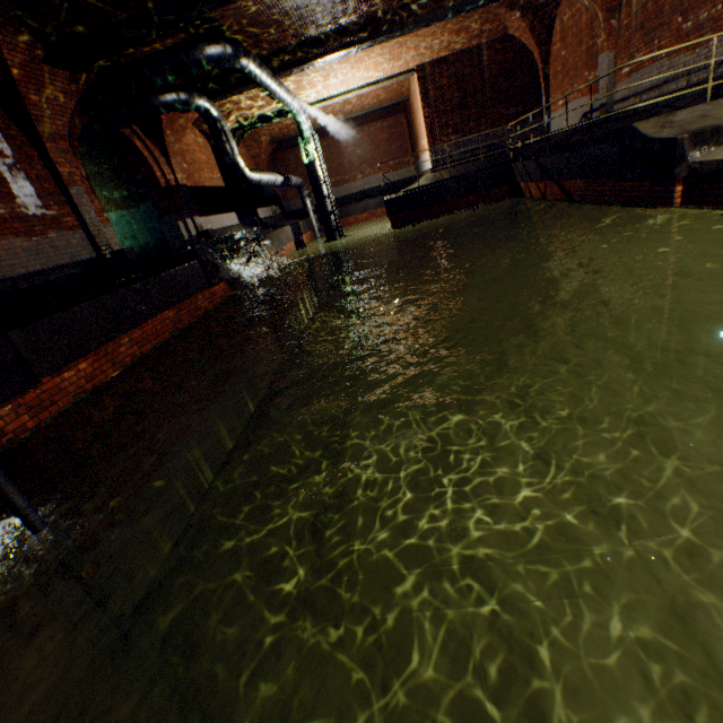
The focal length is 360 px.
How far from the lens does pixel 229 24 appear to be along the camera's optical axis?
339 inches

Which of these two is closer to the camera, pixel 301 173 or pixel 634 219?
pixel 634 219

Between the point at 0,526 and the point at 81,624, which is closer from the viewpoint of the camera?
the point at 0,526

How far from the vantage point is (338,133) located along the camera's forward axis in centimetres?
2441

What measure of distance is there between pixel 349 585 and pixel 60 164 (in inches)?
418

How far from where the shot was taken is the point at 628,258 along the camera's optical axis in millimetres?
7949

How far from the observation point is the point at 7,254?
6859 mm

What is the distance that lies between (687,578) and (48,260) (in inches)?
483

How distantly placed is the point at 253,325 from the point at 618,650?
1105 centimetres

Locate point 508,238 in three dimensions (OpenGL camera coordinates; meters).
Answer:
(6.18, 5.14, -15.16)

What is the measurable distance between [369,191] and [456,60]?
1168 cm

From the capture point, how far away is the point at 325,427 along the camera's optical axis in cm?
1009

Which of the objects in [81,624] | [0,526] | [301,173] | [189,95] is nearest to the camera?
[0,526]

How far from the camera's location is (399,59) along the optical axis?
45.8 ft

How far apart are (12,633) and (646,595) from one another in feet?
21.7

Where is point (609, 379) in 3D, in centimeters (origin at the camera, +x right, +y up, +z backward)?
(566, -40, -826)

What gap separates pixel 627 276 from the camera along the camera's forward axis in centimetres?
812

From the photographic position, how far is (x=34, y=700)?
2441 mm

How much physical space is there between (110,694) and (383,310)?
16193 mm

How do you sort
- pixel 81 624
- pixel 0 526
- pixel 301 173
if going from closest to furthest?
1. pixel 0 526
2. pixel 81 624
3. pixel 301 173

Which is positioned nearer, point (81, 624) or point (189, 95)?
point (81, 624)

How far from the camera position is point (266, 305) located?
13.0 meters

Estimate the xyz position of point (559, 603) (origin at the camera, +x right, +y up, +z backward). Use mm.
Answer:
(2734, -3341, -4984)
